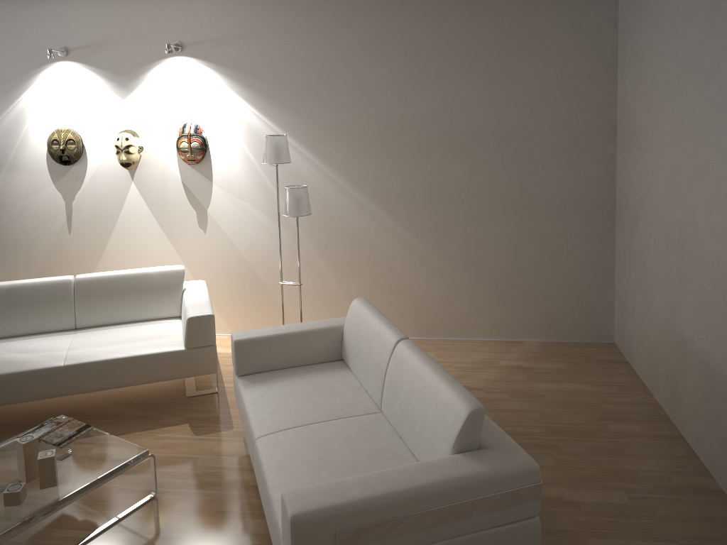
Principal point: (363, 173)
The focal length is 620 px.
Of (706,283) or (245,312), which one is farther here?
(245,312)

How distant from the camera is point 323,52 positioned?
15.7ft

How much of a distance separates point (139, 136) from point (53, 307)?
59.5 inches

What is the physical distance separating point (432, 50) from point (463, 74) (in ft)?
0.97

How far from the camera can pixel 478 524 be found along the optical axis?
2.12 m

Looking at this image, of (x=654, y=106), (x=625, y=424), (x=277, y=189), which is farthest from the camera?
(x=277, y=189)

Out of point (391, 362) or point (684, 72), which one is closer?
point (391, 362)

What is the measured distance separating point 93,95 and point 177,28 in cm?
90

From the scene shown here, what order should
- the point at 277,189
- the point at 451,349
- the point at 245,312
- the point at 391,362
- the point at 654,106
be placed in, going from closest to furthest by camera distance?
the point at 391,362
the point at 654,106
the point at 277,189
the point at 451,349
the point at 245,312

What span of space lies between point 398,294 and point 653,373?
1878 millimetres

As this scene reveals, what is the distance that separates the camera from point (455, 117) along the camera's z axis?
15.5 ft

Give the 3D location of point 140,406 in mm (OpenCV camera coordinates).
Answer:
(-1408, 1475, 3919)

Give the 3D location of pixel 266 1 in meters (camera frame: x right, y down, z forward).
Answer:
(-0.75, -1.33, 4.82)

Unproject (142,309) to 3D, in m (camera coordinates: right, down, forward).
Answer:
(-1.55, 0.95, 4.34)

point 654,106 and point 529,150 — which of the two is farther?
point 529,150

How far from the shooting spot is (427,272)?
4.88 meters

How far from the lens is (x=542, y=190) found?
4.70 metres

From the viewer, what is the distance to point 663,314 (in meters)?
3.68

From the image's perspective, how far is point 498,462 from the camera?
2182 millimetres

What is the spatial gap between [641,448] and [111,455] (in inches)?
105

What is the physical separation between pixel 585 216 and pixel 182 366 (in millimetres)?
3040

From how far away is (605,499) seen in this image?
288 cm

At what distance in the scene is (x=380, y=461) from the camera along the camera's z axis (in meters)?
2.52
